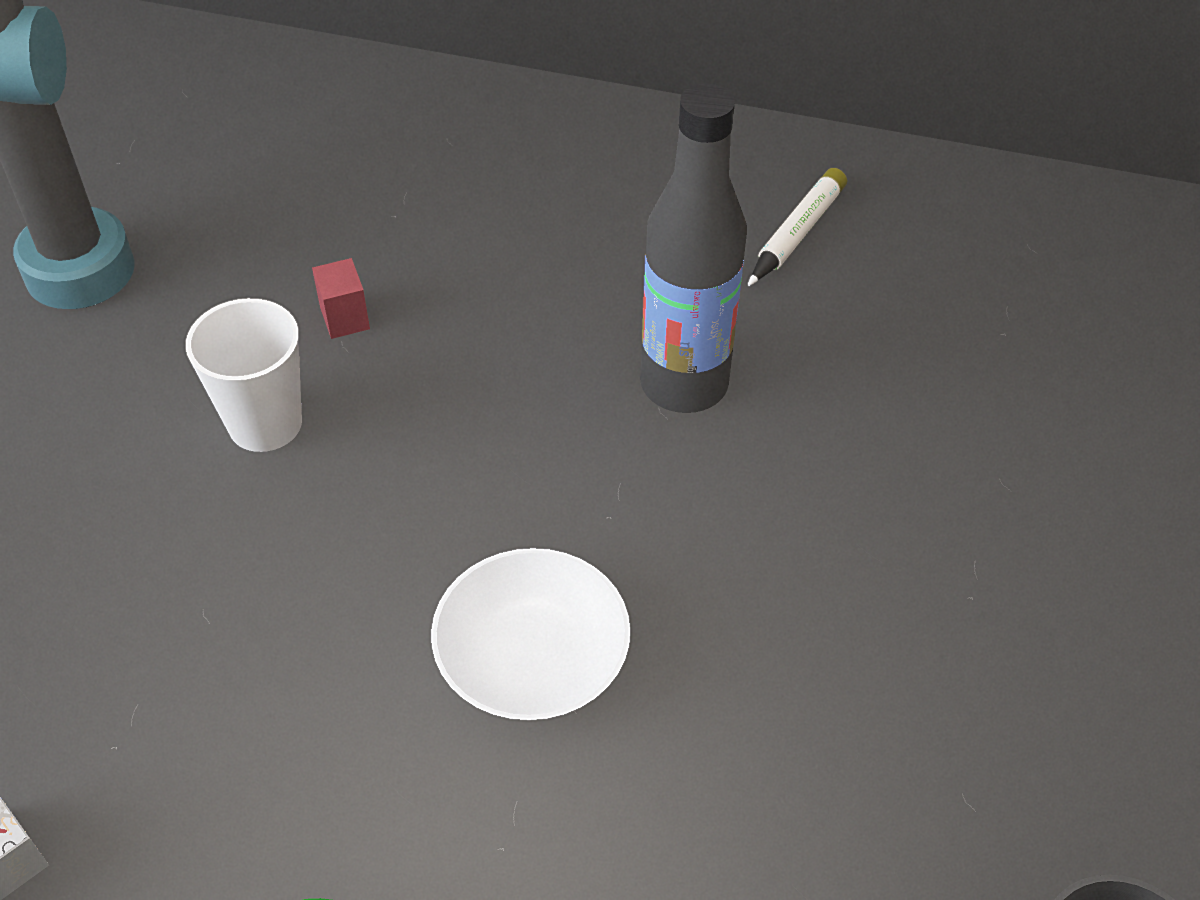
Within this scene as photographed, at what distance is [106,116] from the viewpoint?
3.723 ft

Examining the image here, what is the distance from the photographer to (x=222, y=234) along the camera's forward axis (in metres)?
1.052

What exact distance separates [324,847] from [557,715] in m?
0.141

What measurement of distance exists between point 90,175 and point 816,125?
0.562 meters

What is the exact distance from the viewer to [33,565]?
2.854ft

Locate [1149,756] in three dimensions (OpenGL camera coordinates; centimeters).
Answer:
(30.5, -17.0, -79.7)

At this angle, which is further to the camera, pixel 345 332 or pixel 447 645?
pixel 345 332

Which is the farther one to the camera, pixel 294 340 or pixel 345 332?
pixel 345 332

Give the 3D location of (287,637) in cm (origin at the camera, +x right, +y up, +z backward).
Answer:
(-18.3, -11.0, -84.0)

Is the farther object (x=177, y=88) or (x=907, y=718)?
(x=177, y=88)

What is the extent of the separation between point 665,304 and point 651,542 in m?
0.146

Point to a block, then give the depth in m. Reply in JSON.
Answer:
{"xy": [341, 298], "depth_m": 0.963}

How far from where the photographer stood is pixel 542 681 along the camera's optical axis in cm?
81.9

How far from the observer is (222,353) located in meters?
0.912

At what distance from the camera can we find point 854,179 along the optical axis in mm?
1096

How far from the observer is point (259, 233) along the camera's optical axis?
105.3 centimetres

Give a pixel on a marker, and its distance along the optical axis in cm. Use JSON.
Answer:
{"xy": [799, 223], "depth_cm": 103.9}

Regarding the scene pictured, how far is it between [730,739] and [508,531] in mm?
192

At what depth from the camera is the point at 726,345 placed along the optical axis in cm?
91.4
